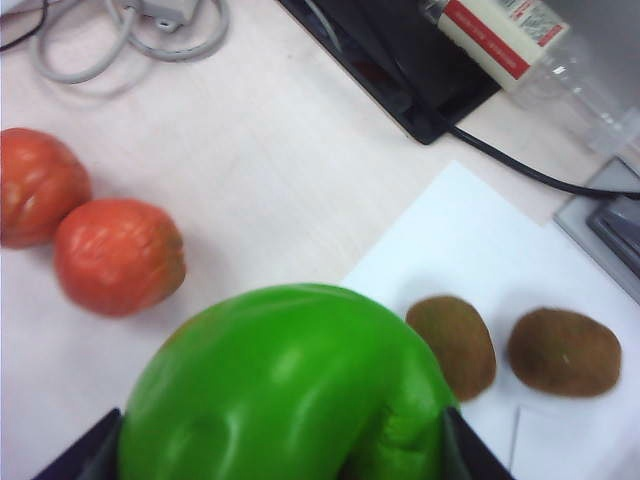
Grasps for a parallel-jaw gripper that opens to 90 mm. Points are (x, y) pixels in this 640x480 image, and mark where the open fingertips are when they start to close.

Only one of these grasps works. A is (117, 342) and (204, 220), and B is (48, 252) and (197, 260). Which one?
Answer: B

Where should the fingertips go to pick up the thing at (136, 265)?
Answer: [[107, 327], [131, 194]]

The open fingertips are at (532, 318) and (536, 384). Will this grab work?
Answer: No

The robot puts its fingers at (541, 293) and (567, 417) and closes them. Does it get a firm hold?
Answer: Yes

